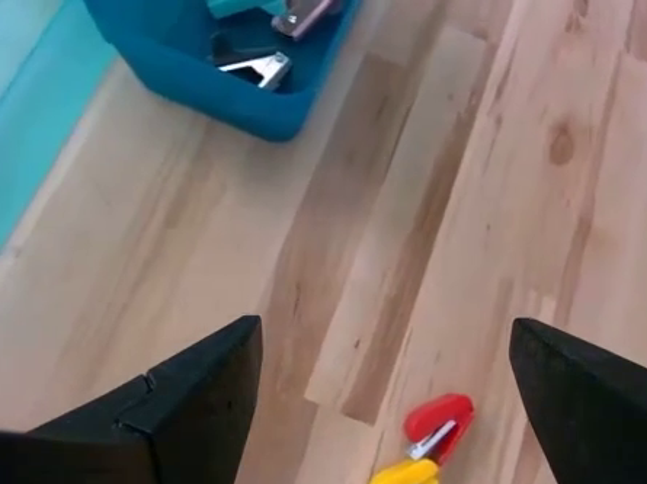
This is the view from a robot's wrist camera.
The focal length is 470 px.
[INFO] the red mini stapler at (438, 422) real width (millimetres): 29
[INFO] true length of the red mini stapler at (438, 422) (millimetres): 44
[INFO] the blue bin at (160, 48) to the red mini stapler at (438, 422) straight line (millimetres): 245
